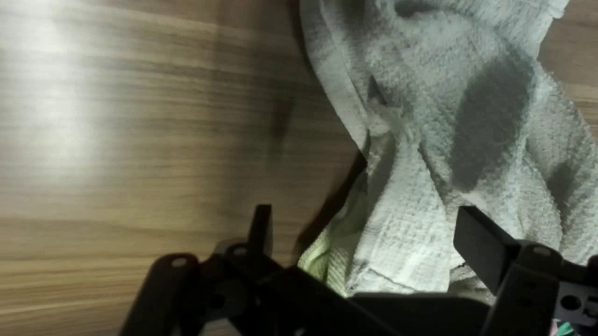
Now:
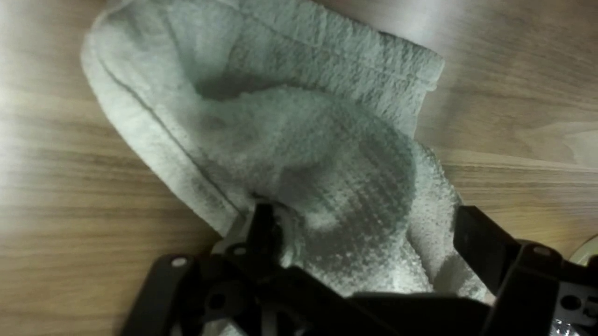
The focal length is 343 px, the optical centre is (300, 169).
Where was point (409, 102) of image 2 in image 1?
[537, 29]
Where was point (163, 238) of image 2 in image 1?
[326, 153]
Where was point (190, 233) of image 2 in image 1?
[344, 150]
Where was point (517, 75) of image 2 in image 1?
out of view
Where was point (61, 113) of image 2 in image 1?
[282, 46]
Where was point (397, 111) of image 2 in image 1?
[524, 38]
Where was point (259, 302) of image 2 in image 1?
on the gripper
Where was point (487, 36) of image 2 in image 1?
out of view
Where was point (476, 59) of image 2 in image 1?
out of view
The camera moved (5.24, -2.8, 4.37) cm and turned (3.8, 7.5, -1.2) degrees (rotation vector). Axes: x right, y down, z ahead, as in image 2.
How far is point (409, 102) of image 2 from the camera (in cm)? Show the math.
Same point in image 1: (537, 29)
Lens distortion: small
Corrected for the turn = (537, 29) rotated by (-3.8, -7.5, 1.2) degrees = (474, 68)
Shift in x = 474 − 409 = 65 px
Pixels from centre = 474 − 300 = 174 px
Depth = (focal length × move right − pixels from centre × move ahead) / shift = (343 × 5.24 − 174 × 4.37) / 65 = (1797.32 − 760.38) / 65 = 1036.94 / 65 = 16.0 cm
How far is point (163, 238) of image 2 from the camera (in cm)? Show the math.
Same point in image 1: (326, 153)
Lens distortion: small
Corrected for the turn = (326, 153) rotated by (-3.8, -7.5, 1.2) degrees = (281, 176)
Shift in x = 281 − 163 = 118 px
Pixels from centre = 281 − 300 = -19 px
Depth = (focal length × move right − pixels from centre × move ahead) / shift = (343 × 5.24 − (-19) × 4.37) / 118 = (1797.32 − (-83.03)) / 118 = 1880.35 / 118 = 15.9 cm
